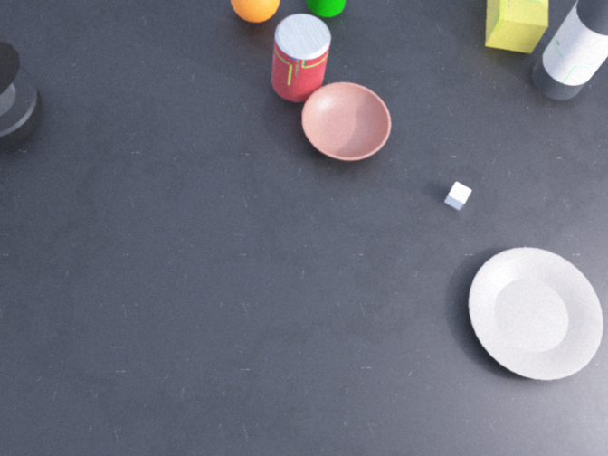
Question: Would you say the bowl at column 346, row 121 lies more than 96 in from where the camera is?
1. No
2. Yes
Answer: 1

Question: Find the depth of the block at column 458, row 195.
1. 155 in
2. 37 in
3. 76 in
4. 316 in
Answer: 2

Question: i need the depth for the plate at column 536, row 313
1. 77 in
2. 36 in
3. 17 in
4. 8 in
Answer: 2

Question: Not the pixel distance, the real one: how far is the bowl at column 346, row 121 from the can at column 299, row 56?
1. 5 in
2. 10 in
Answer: 1

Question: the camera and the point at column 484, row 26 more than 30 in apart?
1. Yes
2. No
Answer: 1

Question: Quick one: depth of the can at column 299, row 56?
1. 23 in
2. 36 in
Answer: 2

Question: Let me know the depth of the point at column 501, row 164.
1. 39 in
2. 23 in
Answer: 1

